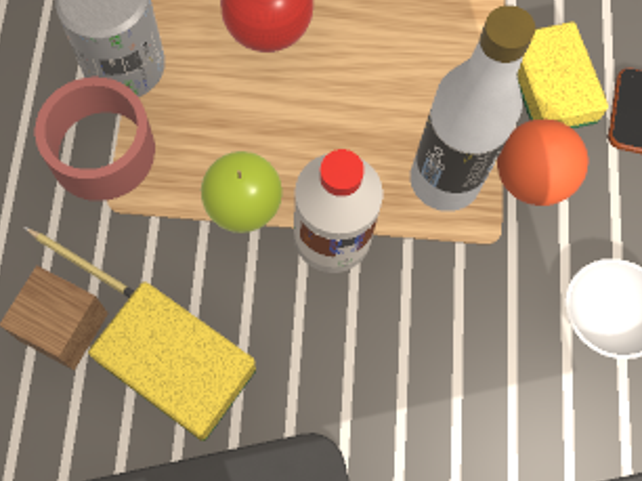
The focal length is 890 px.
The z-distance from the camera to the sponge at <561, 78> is 77 cm.
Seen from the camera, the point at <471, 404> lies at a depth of 71 cm.
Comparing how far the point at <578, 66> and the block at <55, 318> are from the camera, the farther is the point at <578, 66>.
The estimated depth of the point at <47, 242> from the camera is 73 cm.
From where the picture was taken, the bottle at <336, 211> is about 63 cm away.
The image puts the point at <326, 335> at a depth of 72 cm.
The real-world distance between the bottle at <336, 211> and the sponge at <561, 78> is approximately 26 cm.
